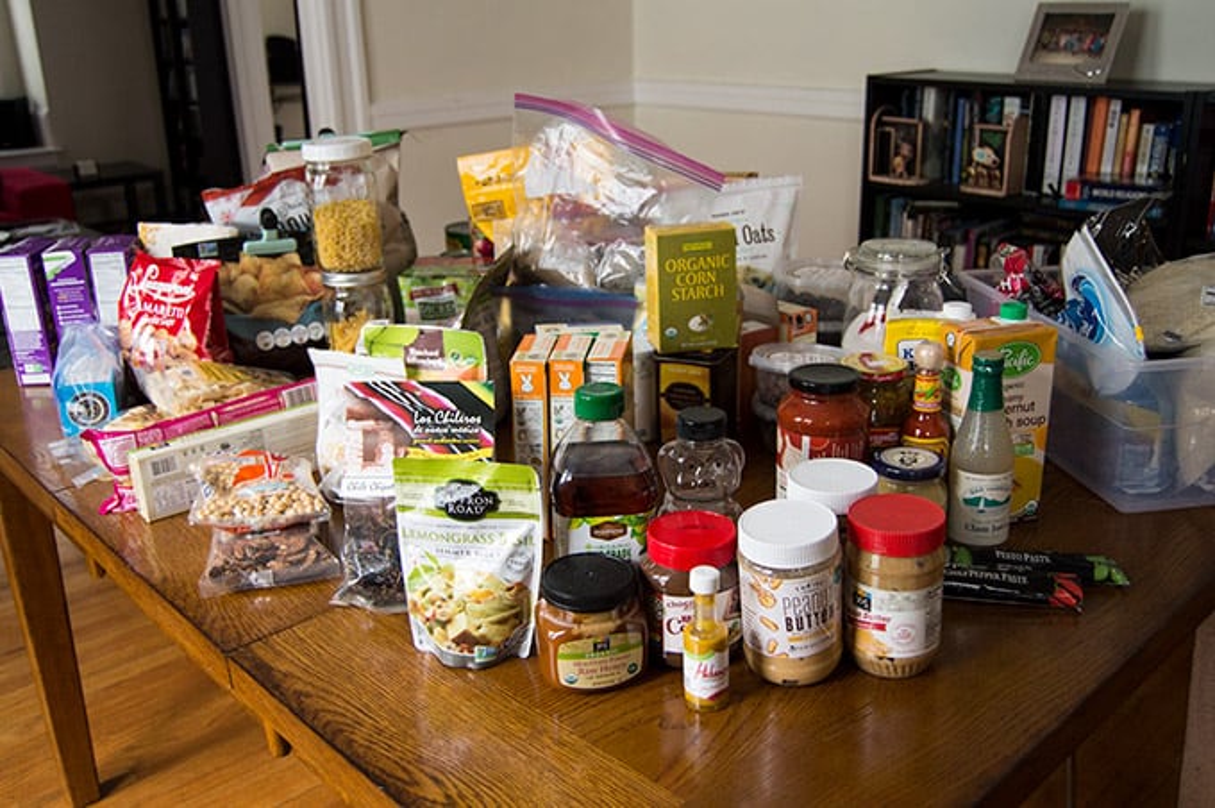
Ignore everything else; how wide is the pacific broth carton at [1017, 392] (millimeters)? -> about 100mm
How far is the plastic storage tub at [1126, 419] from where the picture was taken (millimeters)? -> about 1562mm
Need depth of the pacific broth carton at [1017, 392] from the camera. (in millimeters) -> about 1518mm
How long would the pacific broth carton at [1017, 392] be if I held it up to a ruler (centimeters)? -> about 18.2cm
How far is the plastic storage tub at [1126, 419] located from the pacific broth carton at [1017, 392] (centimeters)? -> about 12.2cm
